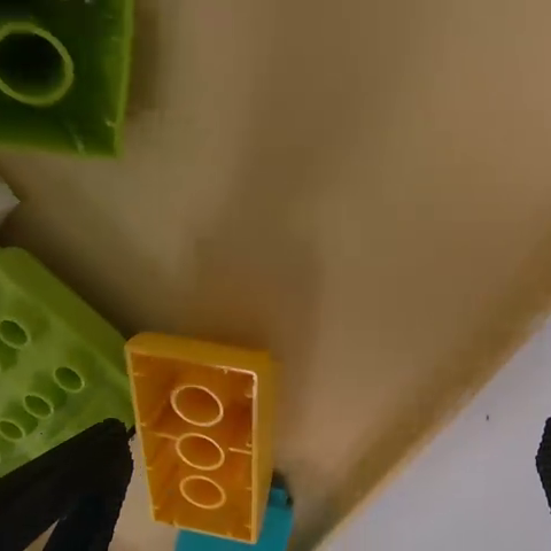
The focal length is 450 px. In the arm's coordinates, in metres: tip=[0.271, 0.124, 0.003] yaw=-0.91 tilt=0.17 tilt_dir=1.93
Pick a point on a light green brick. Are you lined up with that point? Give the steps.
Light green brick: at (36, 361)
Going straight down, the gripper lands at: (354, 361)
Error right in the picture ~ -0.079 m
Error up in the picture ~ 0.006 m
Picture right, in the arm's axes = (cos(yaw), sin(yaw)) = (cos(-0.91), sin(-0.91)) = (0.614, -0.790)
Picture up, in the arm's axes = (-sin(yaw), cos(yaw)) = (0.790, 0.614)
Move = error right * picture right + error up * picture up = -0.079 * (0.614, -0.790) + 0.006 * (0.790, 0.614) = (-0.044, 0.066) m
New position = tip + move = (0.271, 0.124) + (-0.044, 0.066) = (0.227, 0.190) m
Distance to move = sqrt((-0.044)**2 + 0.066**2) = 0.079 m
Lined up (within 0.02 m)? 0.079 >= 0.02, so no
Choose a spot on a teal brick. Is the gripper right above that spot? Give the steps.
Teal brick: at (280, 528)
Going straight down, the gripper lands at: (354, 361)
Error right in the picture ~ -0.021 m
Error up in the picture ~ -0.057 m
Picture right, in the arm's axes = (cos(yaw), sin(yaw)) = (cos(-0.91), sin(-0.91)) = (0.614, -0.790)
Picture up, in the arm's axes = (-sin(yaw), cos(yaw)) = (0.790, 0.614)
Move = error right * picture right + error up * picture up = -0.021 * (0.614, -0.790) + (-0.057) * (0.790, 0.614) = (-0.058, -0.018) m
New position = tip + move = (0.271, 0.124) + (-0.058, -0.018) = (0.213, 0.106) m
Distance to move = sqrt((-0.058)**2 + (-0.018)**2) = 0.061 m
Lined up (within 0.02 m)? 0.061 >= 0.02, so no
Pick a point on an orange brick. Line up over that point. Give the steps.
Orange brick: at (264, 454)
Going straight down, the gripper lands at: (354, 361)
Error right in the picture ~ -0.022 m
Error up in the picture ~ -0.022 m
Picture right, in the arm's axes = (cos(yaw), sin(yaw)) = (cos(-0.91), sin(-0.91)) = (0.614, -0.790)
Picture up, in the arm's axes = (-sin(yaw), cos(yaw)) = (0.790, 0.614)
Move = error right * picture right + error up * picture up = -0.022 * (0.614, -0.790) + (-0.022) * (0.790, 0.614) = (-0.031, 0.004) m
New position = tip + move = (0.271, 0.124) + (-0.031, 0.004) = (0.240, 0.128) m
Distance to move = sqrt((-0.031)**2 + 0.004**2) = 0.031 m
Lined up before the move (within 0.02 m)? 0.031 >= 0.02, so no
